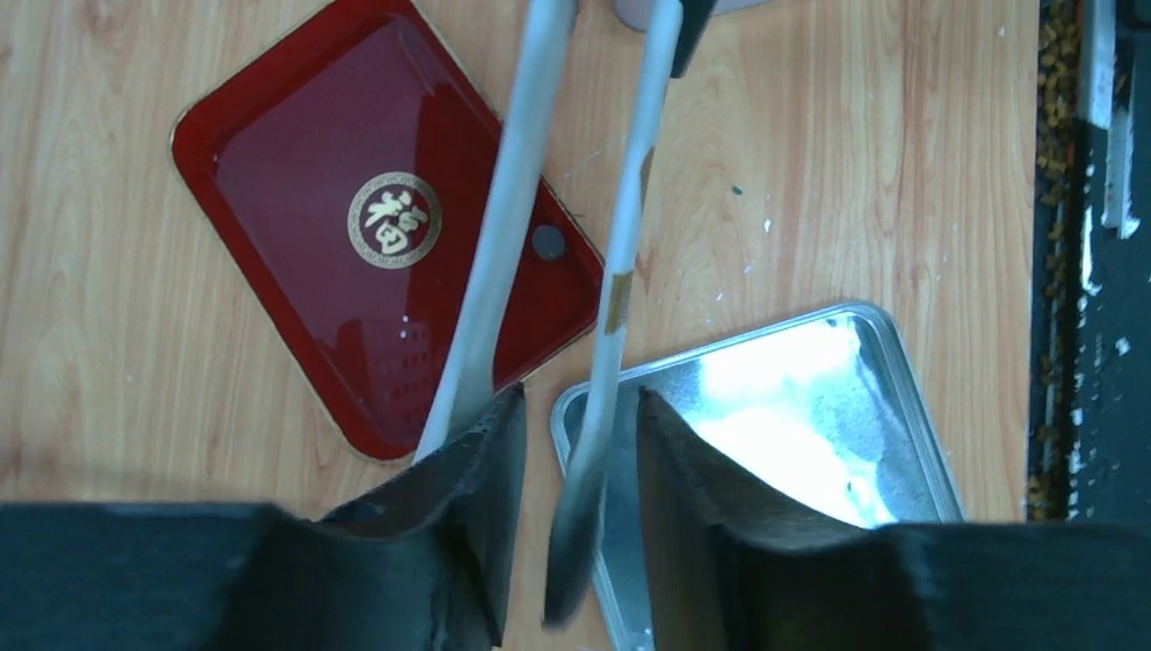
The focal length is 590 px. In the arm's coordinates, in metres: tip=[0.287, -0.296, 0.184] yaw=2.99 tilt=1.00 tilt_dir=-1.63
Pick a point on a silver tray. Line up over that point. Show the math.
Silver tray: pixel (797, 393)
Going straight down, the gripper lands at: (623, 397)
Offset right in the picture: about 0.092 m
Offset up in the picture: about 0.003 m
Picture right, in the arm's axes = (cos(yaw), sin(yaw)) = (cos(2.99), sin(2.99)) = (-0.989, 0.151)
Picture up, in the arm's axes = (-sin(yaw), cos(yaw)) = (-0.151, -0.989)
Move = offset right * picture right + offset up * picture up = 0.092 * (-0.989, 0.151) + 0.003 * (-0.151, -0.989) = (-0.091, 0.011) m
Target = tip + move = (0.287, -0.296) + (-0.091, 0.011) = (0.196, -0.285) m
Distance to move = sqrt((-0.091)^2 + 0.011^2) = 0.092 m
Already lined up (within 0.02 m)? 0.092 >= 0.02, so no
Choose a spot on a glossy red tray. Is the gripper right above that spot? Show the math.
Glossy red tray: pixel (333, 152)
Going straight down, the gripper lands at: (623, 397)
Offset right in the picture: about -0.169 m
Offset up in the picture: about 0.140 m
Picture right, in the arm's axes = (cos(yaw), sin(yaw)) = (cos(2.99), sin(2.99)) = (-0.989, 0.151)
Picture up, in the arm's axes = (-sin(yaw), cos(yaw)) = (-0.151, -0.989)
Move = offset right * picture right + offset up * picture up = -0.169 * (-0.989, 0.151) + 0.140 * (-0.151, -0.989) = (0.146, -0.164) m
Target = tip + move = (0.287, -0.296) + (0.146, -0.164) = (0.433, -0.460) m
Distance to move = sqrt(0.146^2 + (-0.164)^2) = 0.220 m
Lined up (within 0.02 m)? 0.220 >= 0.02, so no
